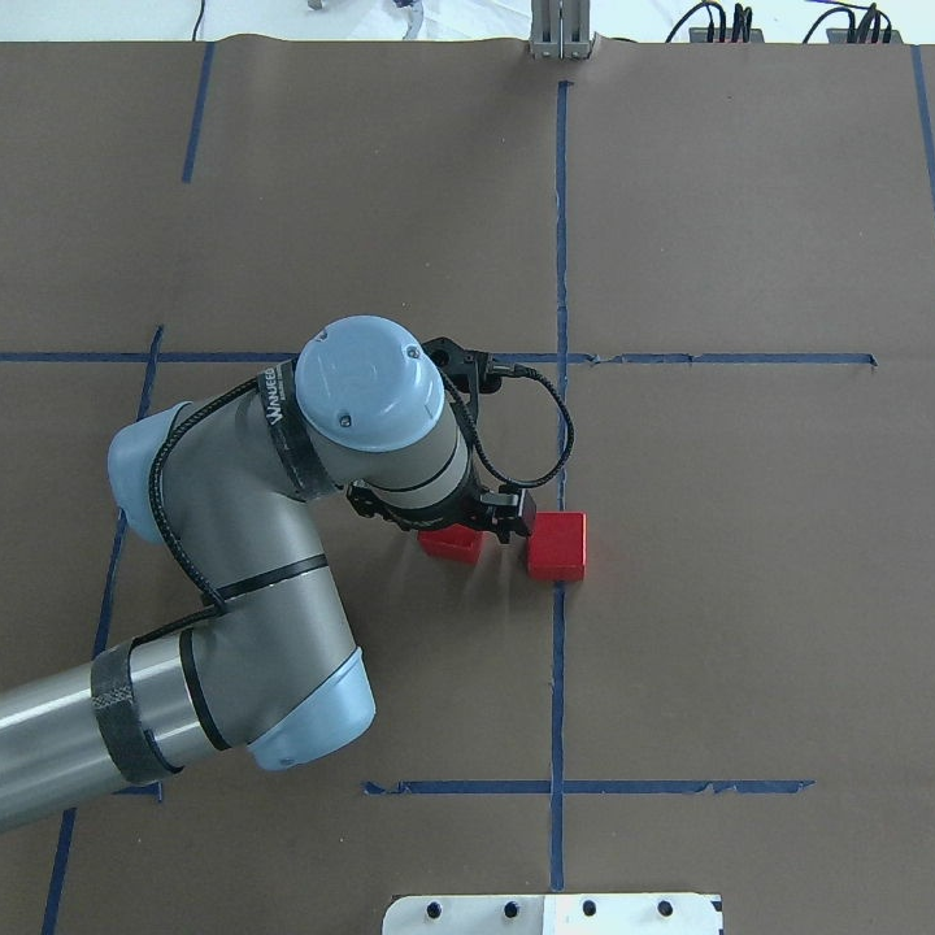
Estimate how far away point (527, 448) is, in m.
0.865
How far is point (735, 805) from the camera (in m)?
0.754
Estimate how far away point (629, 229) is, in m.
0.951
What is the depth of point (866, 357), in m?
0.899
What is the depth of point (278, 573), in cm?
52.1
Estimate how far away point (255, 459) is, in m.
0.517
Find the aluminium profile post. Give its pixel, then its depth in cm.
(560, 30), 99.2 cm
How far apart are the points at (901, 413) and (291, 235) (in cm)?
64.4
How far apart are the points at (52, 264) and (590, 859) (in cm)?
78.6
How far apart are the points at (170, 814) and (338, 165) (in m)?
0.658
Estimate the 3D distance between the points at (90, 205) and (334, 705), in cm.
70.6
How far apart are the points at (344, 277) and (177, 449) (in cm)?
45.6
